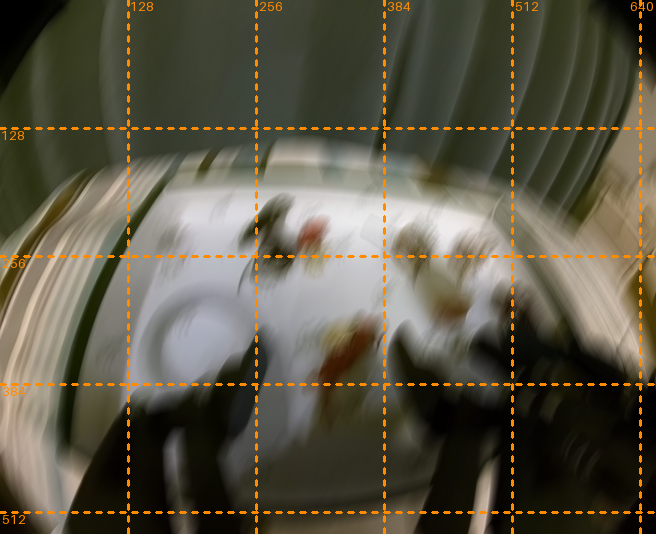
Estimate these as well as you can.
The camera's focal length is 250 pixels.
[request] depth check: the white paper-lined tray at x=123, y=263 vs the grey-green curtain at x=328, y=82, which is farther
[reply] the grey-green curtain
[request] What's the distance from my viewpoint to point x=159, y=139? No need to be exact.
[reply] roughly 42 cm
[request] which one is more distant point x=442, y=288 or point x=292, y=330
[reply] point x=442, y=288
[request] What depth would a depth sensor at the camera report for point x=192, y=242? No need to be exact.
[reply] roughly 17 cm
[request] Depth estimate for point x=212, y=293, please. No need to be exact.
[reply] roughly 14 cm
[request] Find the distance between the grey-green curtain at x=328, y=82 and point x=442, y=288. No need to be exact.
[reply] roughly 47 cm
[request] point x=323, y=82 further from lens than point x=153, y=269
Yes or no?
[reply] yes
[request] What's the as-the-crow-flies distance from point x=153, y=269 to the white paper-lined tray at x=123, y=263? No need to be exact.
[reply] roughly 3 cm
